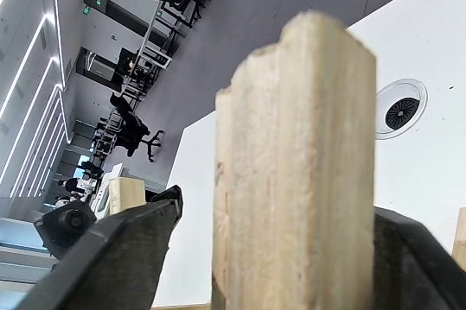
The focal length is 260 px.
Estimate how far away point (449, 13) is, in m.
0.253
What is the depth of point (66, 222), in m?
0.223
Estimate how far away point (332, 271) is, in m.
0.050
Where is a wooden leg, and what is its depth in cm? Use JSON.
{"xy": [293, 217], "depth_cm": 5.0}
